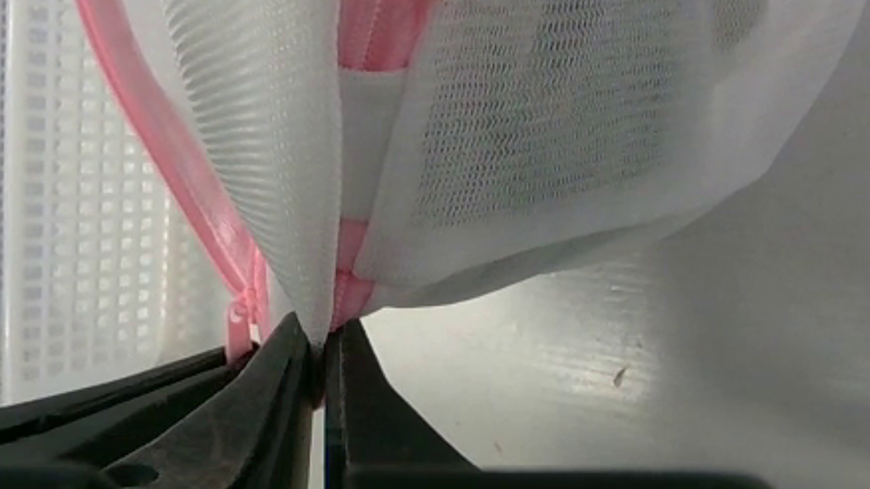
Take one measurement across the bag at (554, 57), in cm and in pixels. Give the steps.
True size ~ 18.8 cm
Edges: (98, 57), (839, 57)
Size in pixels = 839 - 98 = 741 px
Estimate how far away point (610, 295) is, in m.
0.245
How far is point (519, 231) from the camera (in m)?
0.152
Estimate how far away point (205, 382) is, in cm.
18.4
